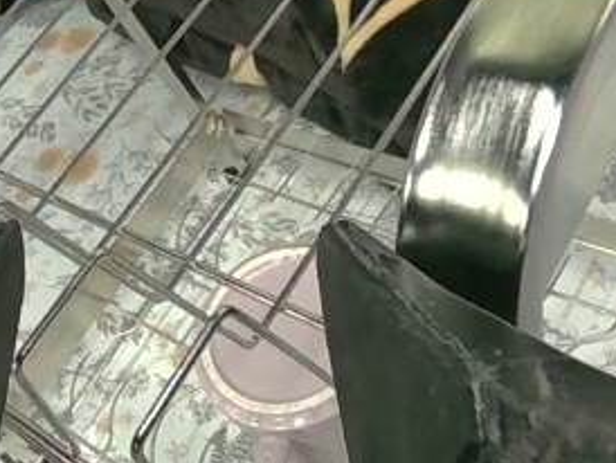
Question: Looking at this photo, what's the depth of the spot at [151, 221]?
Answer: The depth is 27.6 inches.

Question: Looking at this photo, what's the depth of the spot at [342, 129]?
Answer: The depth is 25.3 inches.

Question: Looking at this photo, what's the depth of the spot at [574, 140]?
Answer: The depth is 4.9 inches.

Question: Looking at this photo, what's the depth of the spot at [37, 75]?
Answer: The depth is 33.9 inches.

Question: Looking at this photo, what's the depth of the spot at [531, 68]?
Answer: The depth is 4.7 inches.

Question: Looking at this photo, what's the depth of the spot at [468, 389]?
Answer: The depth is 3.2 inches.

